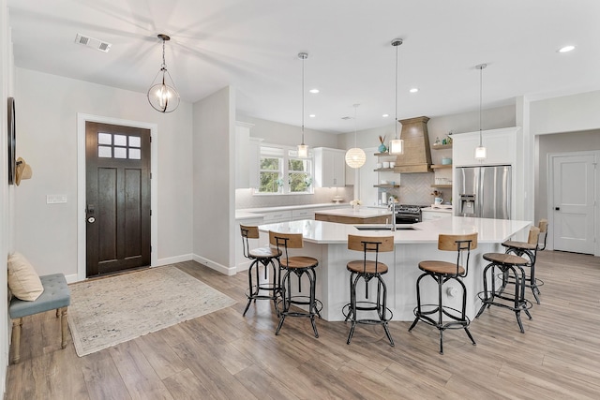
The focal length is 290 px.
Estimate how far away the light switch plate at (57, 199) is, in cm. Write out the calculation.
Endpoints: (46, 199), (67, 199)
Real size ≈ 30.4 cm
Size in the image = 67 - 46 = 21 px
Distance from the camera = focal length · real size / size in the image = 290 · 30.4 / 21 = 419.8 cm
